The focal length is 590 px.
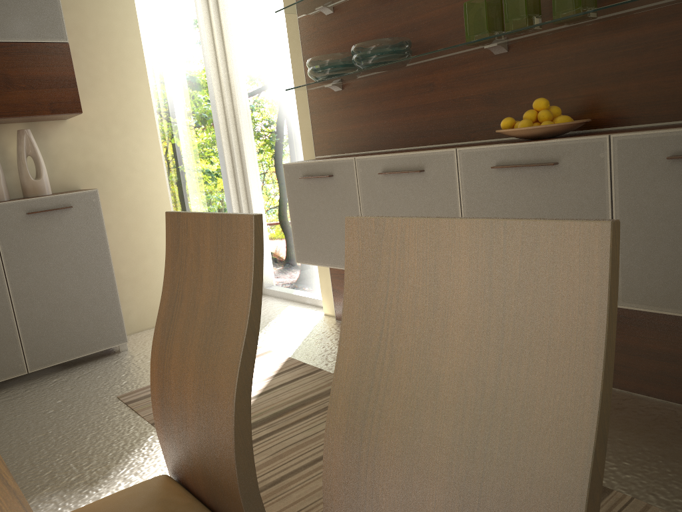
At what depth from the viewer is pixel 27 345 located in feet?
10.9

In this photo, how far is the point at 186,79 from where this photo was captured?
430 centimetres

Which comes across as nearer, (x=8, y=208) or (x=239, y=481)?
(x=239, y=481)

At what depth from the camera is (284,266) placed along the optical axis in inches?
174

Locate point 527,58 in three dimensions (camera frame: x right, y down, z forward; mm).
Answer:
(755, -801, 2394)

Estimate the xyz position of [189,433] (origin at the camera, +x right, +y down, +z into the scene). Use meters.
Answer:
(-0.28, 0.33, 1.10)

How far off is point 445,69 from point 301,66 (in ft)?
3.81

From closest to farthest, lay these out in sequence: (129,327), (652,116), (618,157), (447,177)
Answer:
(618,157) < (652,116) < (447,177) < (129,327)

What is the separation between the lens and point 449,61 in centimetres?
269

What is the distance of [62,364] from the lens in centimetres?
360

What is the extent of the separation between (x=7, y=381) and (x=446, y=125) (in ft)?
9.31

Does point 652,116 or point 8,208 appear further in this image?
point 8,208

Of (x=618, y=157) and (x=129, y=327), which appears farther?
(x=129, y=327)

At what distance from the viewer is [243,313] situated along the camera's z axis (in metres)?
0.98

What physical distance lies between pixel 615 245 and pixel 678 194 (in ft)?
4.71

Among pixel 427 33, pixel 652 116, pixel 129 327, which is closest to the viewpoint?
pixel 652 116

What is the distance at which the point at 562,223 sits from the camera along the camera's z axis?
1.84 ft

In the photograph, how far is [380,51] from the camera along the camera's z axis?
2.65 metres

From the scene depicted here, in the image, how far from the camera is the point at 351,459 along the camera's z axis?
75cm

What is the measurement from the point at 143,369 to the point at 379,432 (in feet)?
9.51

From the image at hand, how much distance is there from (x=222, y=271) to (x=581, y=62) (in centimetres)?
180

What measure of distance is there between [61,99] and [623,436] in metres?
3.25

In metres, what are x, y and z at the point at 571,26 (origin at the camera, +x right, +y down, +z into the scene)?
(0.84, -0.84, 2.16)
